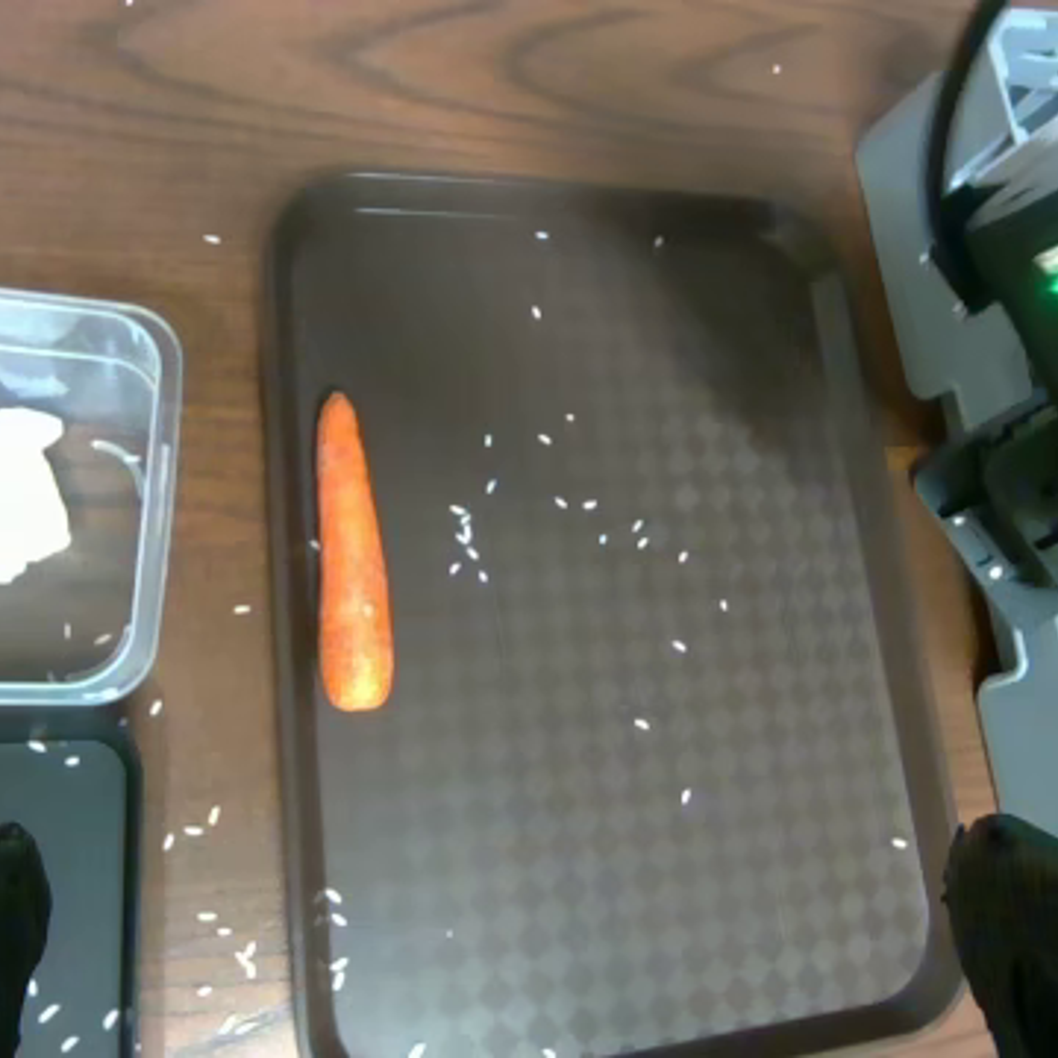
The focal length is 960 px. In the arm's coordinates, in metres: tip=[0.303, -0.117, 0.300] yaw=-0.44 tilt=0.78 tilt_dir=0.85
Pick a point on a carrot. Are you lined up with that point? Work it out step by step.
Carrot: pixel (354, 606)
Where the gripper would land if lowered straight down: (288, 824)
Error right in the image ≈ 0.019 m
Error up in the image ≈ 0.083 m
Image right, in the arm's axes = (cos(yaw), sin(yaw)) = (cos(-0.44), sin(-0.44)) = (0.905, -0.426)
Image up, in the arm's axes = (-sin(yaw), cos(yaw)) = (0.426, 0.905)
Move = error right * image right + error up * image up = 0.019 * (0.905, -0.426) + 0.083 * (0.426, 0.905) = (0.053, 0.067) m
Target = tip + move = (0.303, -0.117) + (0.053, 0.067) = (0.356, -0.050) m
Length of the move = sqrt(0.053^2 + 0.067^2) = 0.085 m
Lined up (within 0.02 m)? 0.085 >= 0.02, so no
